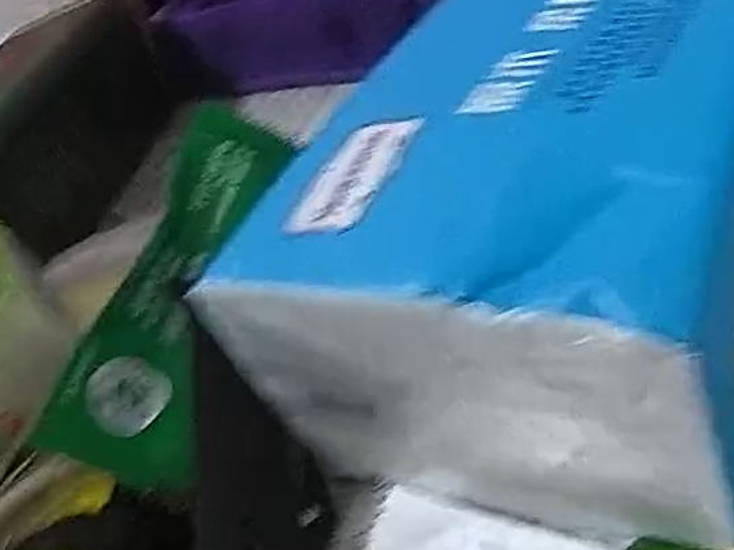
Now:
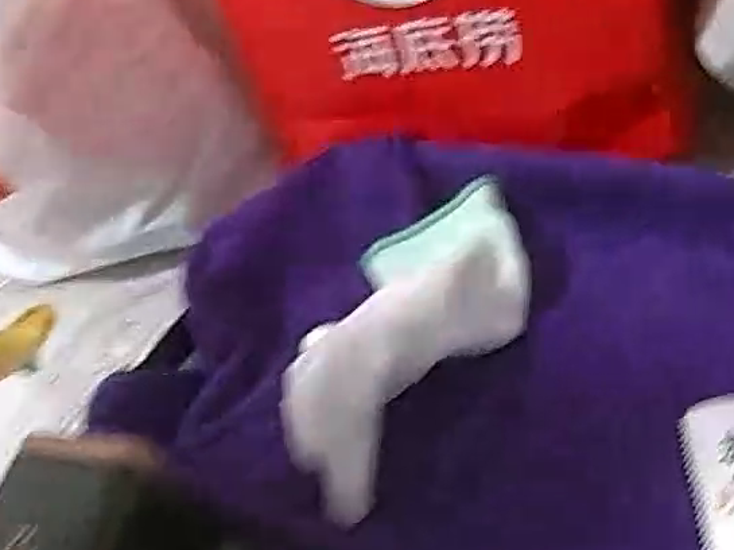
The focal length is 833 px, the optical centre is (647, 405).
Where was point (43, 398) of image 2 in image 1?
hidden
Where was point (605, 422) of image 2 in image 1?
out of view
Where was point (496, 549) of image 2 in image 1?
hidden
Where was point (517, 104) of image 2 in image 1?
out of view
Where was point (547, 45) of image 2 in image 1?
out of view
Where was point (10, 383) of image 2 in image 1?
out of view
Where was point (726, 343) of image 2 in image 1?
out of view
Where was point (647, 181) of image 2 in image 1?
out of view
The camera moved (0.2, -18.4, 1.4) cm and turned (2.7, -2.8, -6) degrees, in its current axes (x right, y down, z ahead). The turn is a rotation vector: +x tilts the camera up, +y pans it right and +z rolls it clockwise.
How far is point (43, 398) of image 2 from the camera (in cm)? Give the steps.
Match in image 1: hidden, so can't triangulate
Depth by eye: about 36.2 cm
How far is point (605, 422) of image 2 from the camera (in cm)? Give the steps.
Match in image 1: out of view, so can't triangulate
Depth by eye: about 30.8 cm
